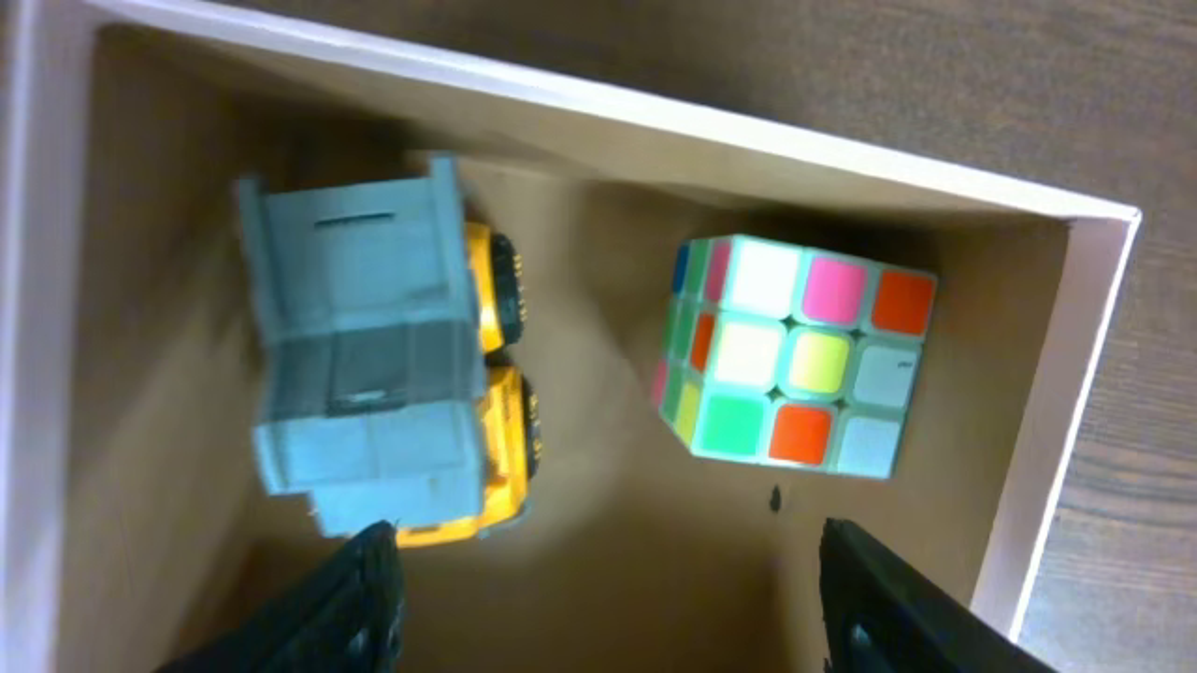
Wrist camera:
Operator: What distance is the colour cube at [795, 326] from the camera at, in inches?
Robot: 6.1 in
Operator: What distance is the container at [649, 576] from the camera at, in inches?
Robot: 8.7 in
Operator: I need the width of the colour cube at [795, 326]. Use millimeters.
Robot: 73 mm
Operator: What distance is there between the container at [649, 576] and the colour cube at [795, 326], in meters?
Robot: 0.117 m
